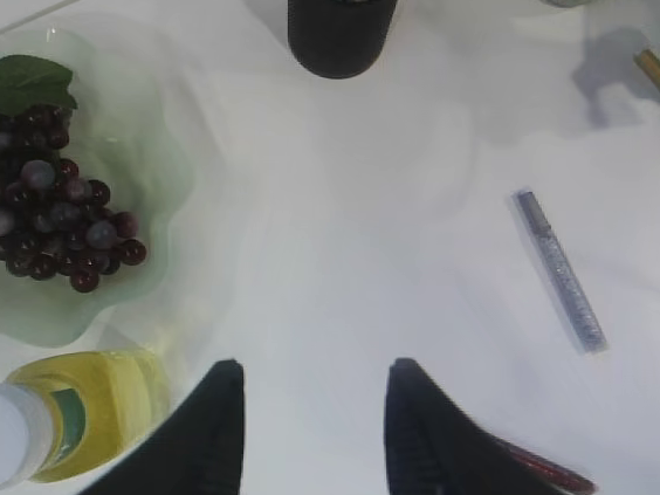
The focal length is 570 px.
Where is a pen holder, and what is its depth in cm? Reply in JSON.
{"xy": [336, 38], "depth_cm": 41.1}
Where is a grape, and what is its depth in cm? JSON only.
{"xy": [38, 173], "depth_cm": 35.7}
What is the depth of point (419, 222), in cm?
45.0
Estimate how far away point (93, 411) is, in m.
0.281
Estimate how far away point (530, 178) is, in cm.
46.0
